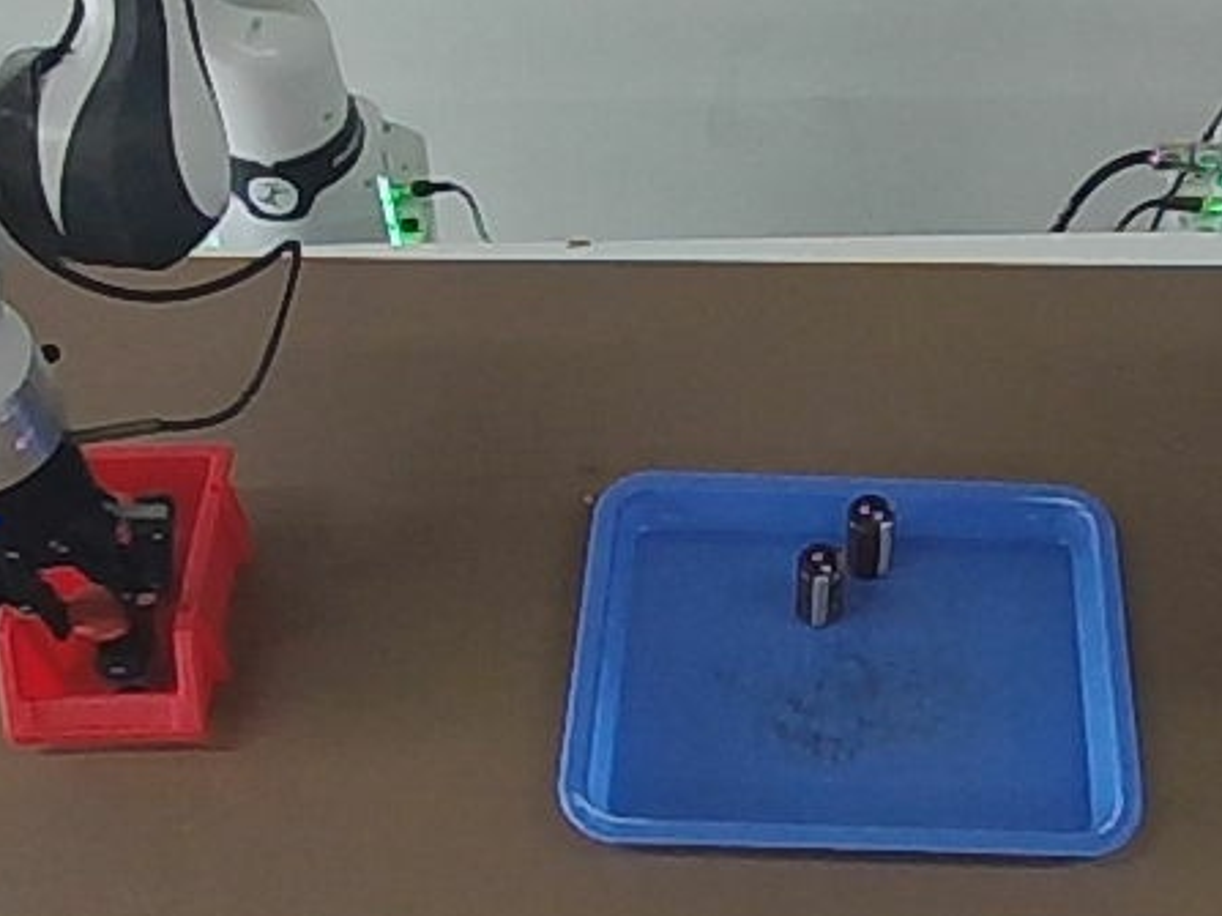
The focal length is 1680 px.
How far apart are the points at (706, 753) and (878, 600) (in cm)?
15.7
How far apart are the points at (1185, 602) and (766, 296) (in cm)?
37.9
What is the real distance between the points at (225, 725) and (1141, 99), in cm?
134.4
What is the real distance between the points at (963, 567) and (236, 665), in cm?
45.7
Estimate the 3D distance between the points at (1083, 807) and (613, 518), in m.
0.35
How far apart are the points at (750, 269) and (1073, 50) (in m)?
0.79
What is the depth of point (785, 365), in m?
1.18
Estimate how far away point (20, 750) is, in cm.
98.4
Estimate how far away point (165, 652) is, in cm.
98.3
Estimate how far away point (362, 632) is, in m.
1.04
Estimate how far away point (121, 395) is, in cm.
115.2
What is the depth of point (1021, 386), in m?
1.17
